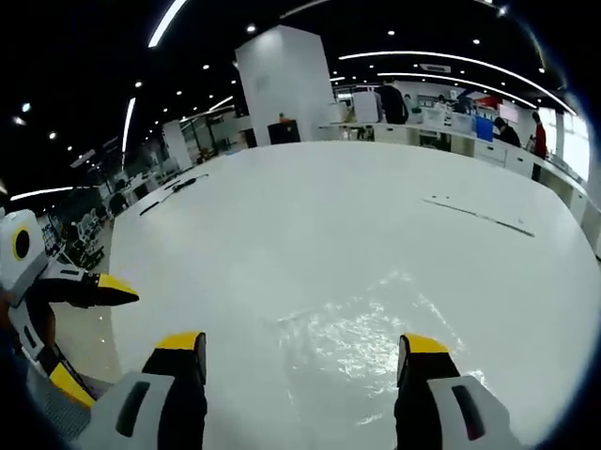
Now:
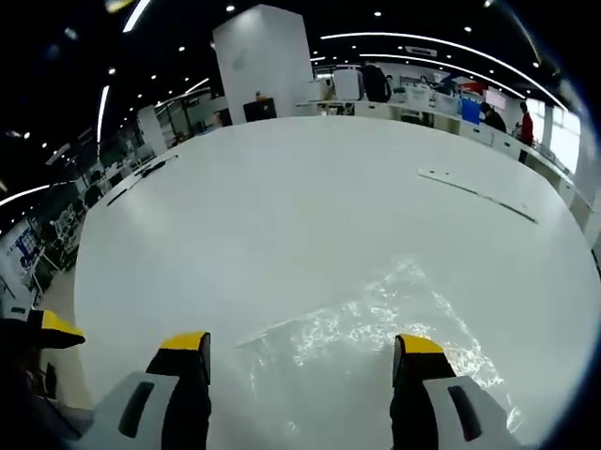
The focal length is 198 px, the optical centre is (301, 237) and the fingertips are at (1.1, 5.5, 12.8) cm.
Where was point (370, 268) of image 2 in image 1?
[371, 278]
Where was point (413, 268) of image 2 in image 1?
[409, 279]
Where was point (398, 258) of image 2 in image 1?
[395, 270]
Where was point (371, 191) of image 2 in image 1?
[378, 215]
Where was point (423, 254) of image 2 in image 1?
[419, 270]
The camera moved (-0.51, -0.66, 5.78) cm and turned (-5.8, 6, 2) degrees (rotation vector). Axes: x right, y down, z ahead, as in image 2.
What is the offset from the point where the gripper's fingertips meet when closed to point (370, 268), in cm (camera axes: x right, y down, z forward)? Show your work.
In image 1: (371, 278)
Lens distortion: small
With the camera's turn undone = (371, 278) rotated by (5.8, -6, -2) degrees = (349, 255)
Disparity in x = 349 - 370 = -21 px
Pixels from centre = 349 - 301 = 48 px
Depth = (focal length * move right - pixels from centre * move ahead) / disparity = (198 * (-0.51) - 48 * 5.78) / (-21) = (-100.98 - 277.44) / (-21) = -378.42 / (-21) = 18.0 cm
Right of the camera: about 6.6 cm
Down from the camera: about 3.0 cm
Offset = (right, down, depth) - fingertips = (6.6, 3.0, 18.0) - (1.1, 5.5, 12.8) = (5.5, -2.5, 5.2) cm
Would the fingertips close on that exact spot? no
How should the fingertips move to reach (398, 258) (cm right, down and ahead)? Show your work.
In image 1: (395, 270)
Lens distortion: small
With the camera's turn undone = (395, 270) rotated by (5.8, -6, -2) degrees = (371, 246)
Disparity in x = 371 - 398 = -27 px
Pixels from centre = 371 - 301 = 70 px
Depth = (focal length * move right - pixels from centre * move ahead) / disparity = (198 * (-0.51) - 70 * 5.78) / (-27) = (-100.98 - 404.6) / (-27) = -505.58 / (-27) = 18.7 cm
Right of the camera: about 10.1 cm
Down from the camera: about 2.1 cm
Offset = (right, down, depth) - fingertips = (10.1, 2.1, 18.7) - (1.1, 5.5, 12.8) = (9.0, -3.4, 5.9) cm
Would the fingertips close on that exact spot? no
